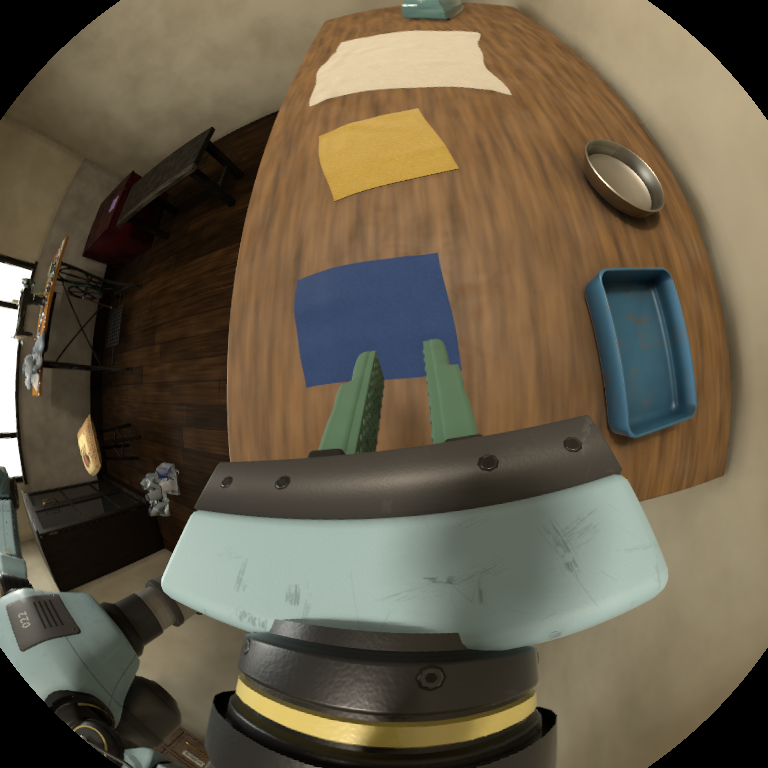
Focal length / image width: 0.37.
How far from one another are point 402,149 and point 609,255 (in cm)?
24.9

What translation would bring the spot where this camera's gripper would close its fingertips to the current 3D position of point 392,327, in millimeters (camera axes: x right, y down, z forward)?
(-3, -36, 83)

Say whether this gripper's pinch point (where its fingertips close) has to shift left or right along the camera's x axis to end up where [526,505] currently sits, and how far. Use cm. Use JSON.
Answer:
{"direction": "right", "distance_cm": 1.6}

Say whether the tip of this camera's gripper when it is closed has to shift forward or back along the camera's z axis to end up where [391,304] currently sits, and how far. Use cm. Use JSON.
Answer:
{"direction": "forward", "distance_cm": 8.5}

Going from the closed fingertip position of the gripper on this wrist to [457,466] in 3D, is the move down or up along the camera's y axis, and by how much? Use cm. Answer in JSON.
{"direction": "down", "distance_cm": 3.0}

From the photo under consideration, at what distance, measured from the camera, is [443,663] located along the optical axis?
0.023 metres

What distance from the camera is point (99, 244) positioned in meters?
1.164

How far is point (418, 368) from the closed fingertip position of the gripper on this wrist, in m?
0.080

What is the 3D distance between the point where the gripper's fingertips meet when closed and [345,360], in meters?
0.102

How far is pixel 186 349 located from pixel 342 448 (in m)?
1.646

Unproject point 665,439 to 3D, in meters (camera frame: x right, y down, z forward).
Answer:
(0.281, 0.055, 0.175)

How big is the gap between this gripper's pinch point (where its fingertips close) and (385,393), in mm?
87

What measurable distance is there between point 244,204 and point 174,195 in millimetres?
1059

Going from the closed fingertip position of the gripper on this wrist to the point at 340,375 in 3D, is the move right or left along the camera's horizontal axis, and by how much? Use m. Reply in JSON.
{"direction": "left", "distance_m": 0.049}

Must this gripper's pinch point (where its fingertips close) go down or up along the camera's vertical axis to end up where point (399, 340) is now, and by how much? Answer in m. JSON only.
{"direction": "up", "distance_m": 0.024}

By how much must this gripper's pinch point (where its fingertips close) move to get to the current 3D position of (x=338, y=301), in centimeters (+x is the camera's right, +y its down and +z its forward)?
(-5.2, -6.3, 9.4)

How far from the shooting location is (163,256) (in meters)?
1.422

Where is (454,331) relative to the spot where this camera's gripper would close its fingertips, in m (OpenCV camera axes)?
(0.048, -0.031, 0.072)

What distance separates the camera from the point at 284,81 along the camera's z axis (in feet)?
3.366

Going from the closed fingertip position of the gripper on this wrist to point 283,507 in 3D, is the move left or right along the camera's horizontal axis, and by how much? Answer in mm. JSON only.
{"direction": "left", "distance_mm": 34}
